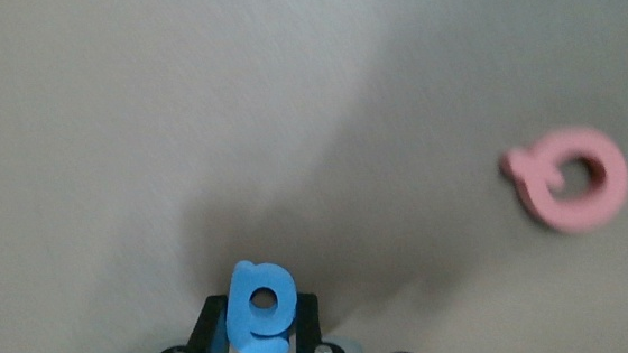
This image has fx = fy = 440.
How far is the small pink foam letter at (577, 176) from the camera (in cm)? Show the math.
Actual size: about 3.4 cm
Edge pixels: (524, 203), (621, 155)
Size in the image = sqrt((621 - 524)^2 + (203 - 155)^2) = 108 px
Depth = focal length * actual size / size in the image = 440 * 3.4 / 108 = 13.9 cm
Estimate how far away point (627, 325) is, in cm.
15.3
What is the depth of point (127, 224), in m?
0.159
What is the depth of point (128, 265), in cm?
16.1
